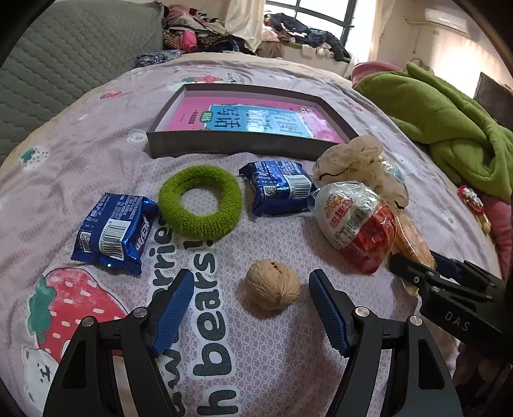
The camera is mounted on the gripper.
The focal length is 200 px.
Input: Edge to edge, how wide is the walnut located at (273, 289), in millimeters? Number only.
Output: 32
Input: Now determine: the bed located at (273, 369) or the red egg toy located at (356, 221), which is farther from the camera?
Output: red egg toy
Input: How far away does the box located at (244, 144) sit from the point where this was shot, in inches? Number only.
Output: 8.8
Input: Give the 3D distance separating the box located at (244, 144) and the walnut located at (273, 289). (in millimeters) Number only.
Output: 178
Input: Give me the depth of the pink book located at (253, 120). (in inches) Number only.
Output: 11.6
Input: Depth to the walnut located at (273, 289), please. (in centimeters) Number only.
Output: 10.1
